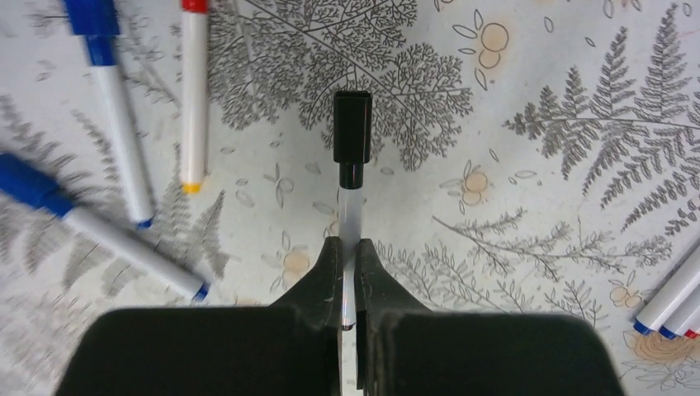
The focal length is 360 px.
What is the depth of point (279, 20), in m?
0.135
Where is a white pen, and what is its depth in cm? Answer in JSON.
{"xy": [91, 25], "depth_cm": 12.6}
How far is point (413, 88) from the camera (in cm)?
14.5
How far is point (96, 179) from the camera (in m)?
0.162
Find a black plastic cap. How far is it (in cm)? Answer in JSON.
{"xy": [351, 101], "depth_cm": 11.5}
